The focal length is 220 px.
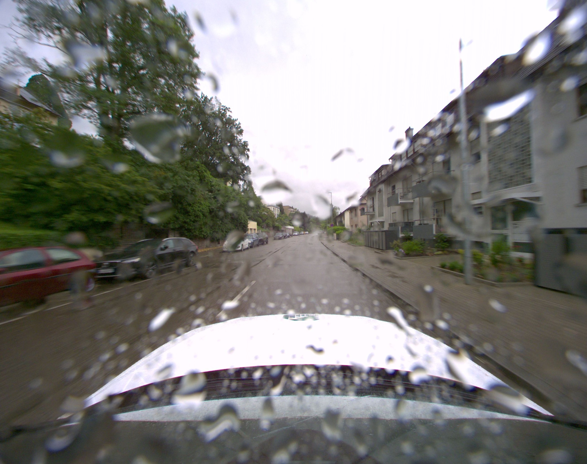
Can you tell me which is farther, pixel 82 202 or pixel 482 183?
pixel 482 183

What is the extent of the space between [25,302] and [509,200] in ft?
51.3

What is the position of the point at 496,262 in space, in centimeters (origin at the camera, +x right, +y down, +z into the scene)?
(609, 94, 671)

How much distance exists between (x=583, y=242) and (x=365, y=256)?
335 inches

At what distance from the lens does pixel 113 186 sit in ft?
32.8

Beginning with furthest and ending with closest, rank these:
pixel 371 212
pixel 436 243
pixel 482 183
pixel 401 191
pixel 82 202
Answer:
pixel 371 212
pixel 401 191
pixel 436 243
pixel 482 183
pixel 82 202

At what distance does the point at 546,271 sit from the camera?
491 cm

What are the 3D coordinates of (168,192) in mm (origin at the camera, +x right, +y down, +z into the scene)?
(-8072, -2374, 13684)

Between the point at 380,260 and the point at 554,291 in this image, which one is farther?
the point at 380,260

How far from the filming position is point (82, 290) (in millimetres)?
6048

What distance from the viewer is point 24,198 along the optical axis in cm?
838

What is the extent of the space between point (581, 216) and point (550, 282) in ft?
15.3

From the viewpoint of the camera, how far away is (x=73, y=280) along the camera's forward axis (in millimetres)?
5766

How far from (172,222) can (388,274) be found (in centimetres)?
1548

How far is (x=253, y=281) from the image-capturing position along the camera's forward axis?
6942mm

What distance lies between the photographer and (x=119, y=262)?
7595 mm

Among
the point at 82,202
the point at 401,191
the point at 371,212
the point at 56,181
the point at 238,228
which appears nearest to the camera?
the point at 56,181

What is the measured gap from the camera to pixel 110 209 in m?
9.81

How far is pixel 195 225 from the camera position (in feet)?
64.6

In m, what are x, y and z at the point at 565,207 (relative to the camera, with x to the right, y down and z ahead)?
(9.33, -0.81, 7.64)

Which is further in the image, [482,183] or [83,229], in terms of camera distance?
[482,183]

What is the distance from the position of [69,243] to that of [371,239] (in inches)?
705

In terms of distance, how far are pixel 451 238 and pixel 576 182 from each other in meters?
6.88
